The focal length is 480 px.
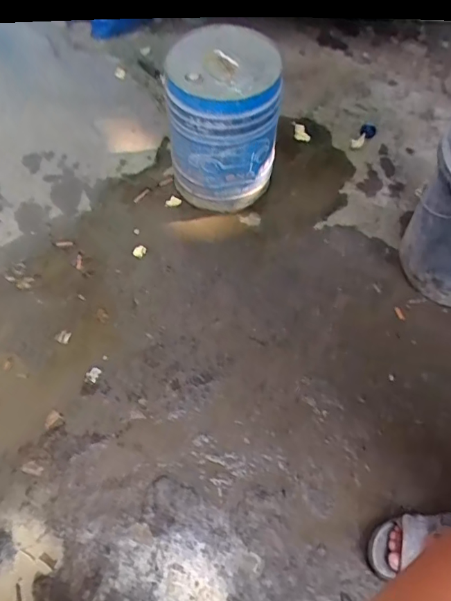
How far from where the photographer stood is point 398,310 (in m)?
1.124

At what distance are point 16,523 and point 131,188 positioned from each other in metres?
0.846

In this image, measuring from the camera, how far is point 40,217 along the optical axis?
1265mm

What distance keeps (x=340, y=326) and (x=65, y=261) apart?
69.4 cm

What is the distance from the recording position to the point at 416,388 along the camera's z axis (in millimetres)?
1023

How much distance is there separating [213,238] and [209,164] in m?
0.195

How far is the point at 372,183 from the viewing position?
4.468ft

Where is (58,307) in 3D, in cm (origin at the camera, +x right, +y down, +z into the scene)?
(-39.9, 1.7, 115.4)

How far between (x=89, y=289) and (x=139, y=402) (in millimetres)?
318

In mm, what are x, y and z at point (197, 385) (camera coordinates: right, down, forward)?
(-60, 184, 1043)

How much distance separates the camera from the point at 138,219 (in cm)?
126.6

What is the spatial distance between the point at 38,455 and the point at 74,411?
10.8 centimetres

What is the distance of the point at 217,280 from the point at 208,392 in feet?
0.899

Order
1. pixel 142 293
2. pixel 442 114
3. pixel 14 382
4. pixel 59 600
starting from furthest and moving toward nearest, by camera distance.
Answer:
pixel 442 114, pixel 142 293, pixel 14 382, pixel 59 600

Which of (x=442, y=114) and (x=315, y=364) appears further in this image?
(x=442, y=114)

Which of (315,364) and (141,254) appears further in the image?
(141,254)

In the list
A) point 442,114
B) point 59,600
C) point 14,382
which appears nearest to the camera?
point 59,600

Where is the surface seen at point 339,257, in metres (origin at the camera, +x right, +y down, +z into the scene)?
(0.296, -0.112, 1.256)

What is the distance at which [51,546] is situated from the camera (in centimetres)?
88.5

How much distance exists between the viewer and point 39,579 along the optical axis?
0.858m

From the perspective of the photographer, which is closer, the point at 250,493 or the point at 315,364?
the point at 250,493

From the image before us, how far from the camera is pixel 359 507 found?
3.004ft

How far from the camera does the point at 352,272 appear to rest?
4.013ft
